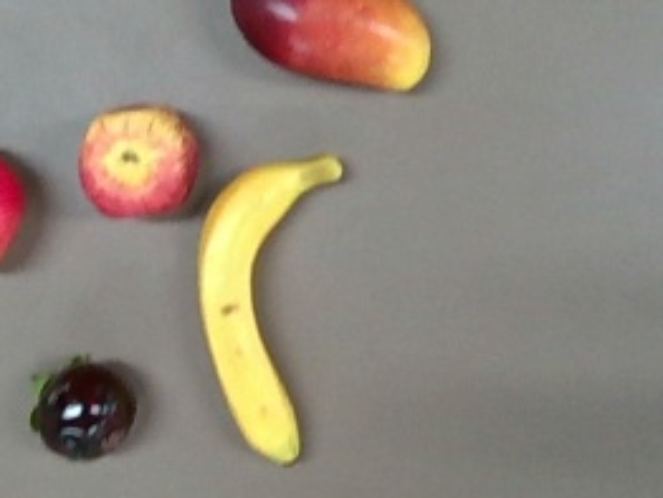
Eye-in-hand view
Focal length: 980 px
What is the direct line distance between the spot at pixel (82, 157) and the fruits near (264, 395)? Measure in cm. I'd say 17.8cm.
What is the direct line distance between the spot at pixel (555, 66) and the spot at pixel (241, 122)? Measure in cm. I'd say 19.7cm.
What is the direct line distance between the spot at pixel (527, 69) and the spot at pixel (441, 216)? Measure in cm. I'd say 10.5cm.
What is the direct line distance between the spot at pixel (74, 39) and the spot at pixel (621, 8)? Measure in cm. I'd say 33.9cm.
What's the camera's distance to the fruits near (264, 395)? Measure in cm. That's 59.4cm.
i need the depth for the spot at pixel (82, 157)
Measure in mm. Its depth is about 555mm.
